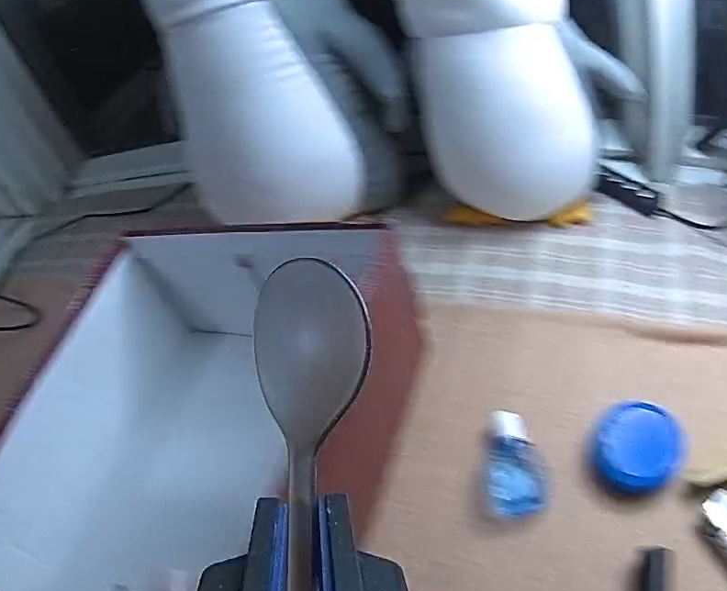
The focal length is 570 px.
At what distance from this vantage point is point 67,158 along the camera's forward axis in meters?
0.670

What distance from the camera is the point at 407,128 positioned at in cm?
41.9

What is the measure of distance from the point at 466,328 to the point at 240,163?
8.01 inches

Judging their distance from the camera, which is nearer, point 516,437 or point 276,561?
point 276,561

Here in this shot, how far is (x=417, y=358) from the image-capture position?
0.334 metres

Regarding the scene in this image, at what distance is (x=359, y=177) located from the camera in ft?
1.380

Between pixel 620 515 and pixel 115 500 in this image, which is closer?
pixel 620 515

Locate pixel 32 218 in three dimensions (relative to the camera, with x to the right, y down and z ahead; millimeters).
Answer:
(-444, -117, 673)

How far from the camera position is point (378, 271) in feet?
0.883

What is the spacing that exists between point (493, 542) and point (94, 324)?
0.889 feet

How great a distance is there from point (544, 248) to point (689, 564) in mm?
236

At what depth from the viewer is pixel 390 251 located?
0.283 m

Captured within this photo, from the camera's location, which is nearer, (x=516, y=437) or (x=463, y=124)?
(x=516, y=437)

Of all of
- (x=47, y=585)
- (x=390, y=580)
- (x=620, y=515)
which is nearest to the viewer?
(x=390, y=580)

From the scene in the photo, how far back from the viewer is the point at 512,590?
0.239m

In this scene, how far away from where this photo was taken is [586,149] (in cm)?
36.0

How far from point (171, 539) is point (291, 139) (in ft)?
0.918

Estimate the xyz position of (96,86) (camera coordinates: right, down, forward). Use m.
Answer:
(-0.310, -0.261, 0.596)

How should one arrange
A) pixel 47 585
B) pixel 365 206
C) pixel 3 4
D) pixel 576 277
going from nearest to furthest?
pixel 47 585 → pixel 576 277 → pixel 365 206 → pixel 3 4

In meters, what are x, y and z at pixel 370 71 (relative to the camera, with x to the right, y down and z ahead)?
(0.008, -0.158, 0.378)

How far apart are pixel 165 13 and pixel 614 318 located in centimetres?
36.7

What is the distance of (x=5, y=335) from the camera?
505 mm

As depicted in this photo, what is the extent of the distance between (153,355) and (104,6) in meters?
0.391
